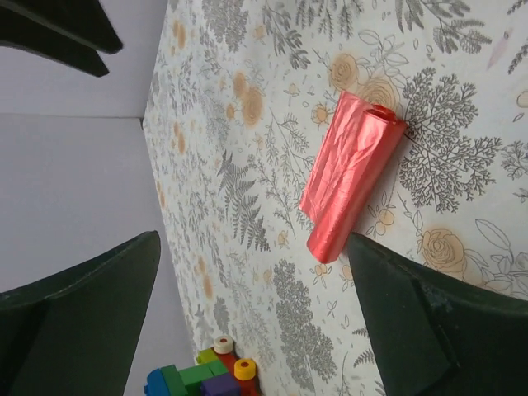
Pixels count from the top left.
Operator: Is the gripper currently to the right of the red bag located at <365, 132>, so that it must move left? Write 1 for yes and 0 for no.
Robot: 0
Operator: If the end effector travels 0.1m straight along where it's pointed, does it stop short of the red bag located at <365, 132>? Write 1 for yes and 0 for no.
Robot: 0
